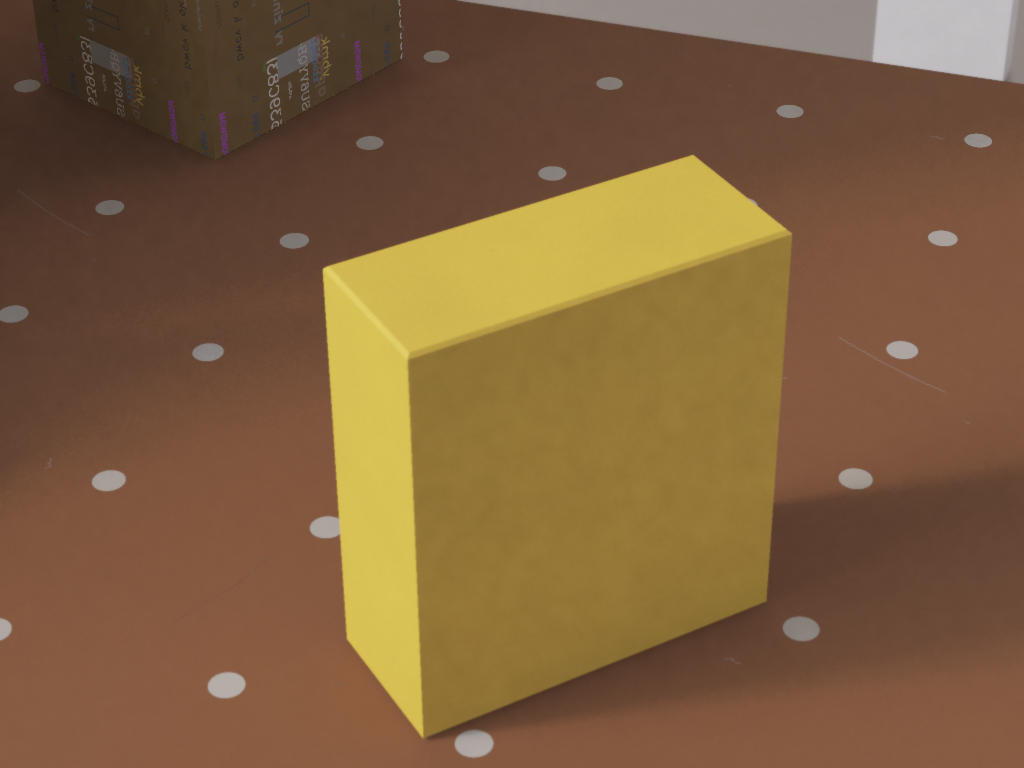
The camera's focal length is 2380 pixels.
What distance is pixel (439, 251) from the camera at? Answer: 17.4 inches
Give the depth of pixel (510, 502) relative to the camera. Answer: 17.6 inches
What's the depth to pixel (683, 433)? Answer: 18.2 inches
